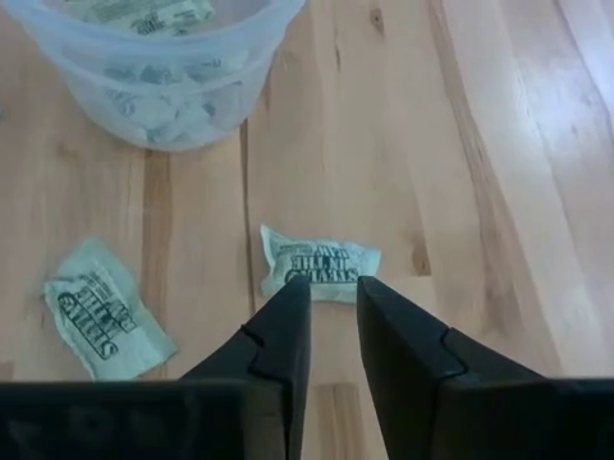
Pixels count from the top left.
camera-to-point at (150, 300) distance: 168 mm
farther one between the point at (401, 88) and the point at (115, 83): the point at (401, 88)
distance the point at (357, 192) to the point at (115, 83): 118 mm
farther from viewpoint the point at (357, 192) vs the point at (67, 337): the point at (357, 192)
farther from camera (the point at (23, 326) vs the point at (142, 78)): the point at (23, 326)
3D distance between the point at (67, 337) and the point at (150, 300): 32 mm
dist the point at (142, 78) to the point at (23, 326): 106 mm
